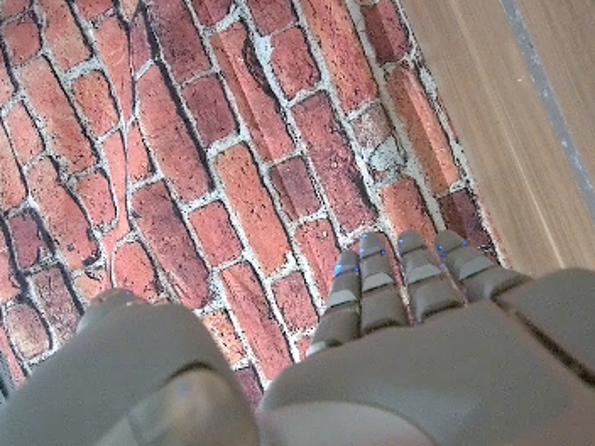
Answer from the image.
Question: Estimate the distance between the camera and the point at (562, 38). A rough figure will do.
Answer: In this image, the depth of the point at (562, 38) is roughly 238 mm.

Question: Is the point at (229, 328) farther from the camera than the point at (511, 38), or is it the other way around?
Answer: Of the point at (229, 328) and the point at (511, 38), the one sitting further away is the point at (229, 328).

Question: What's the distance from my viewpoint to the point at (271, 223)? A rough figure will do.
Answer: Looking through the camera, the point at (271, 223) is about 583 mm away.

Question: What's the depth to the point at (132, 41)? A rough figure will do.
Answer: The estimated depth of the point at (132, 41) from the camera is 622 mm.

Question: Camera distance of the point at (247, 93)? A rough figure will do.
Answer: Looking through the camera, the point at (247, 93) is about 576 mm away.

